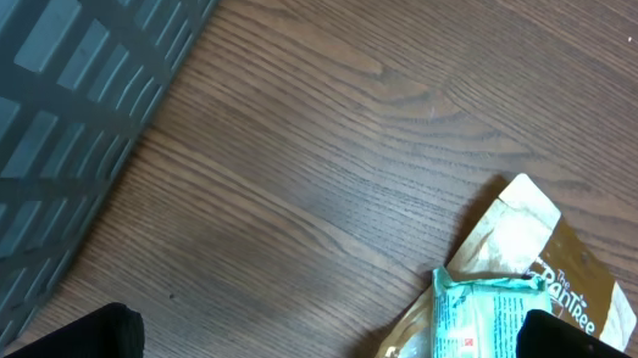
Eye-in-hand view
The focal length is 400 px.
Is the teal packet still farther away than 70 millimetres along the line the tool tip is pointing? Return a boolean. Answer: True
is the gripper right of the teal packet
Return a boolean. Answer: False
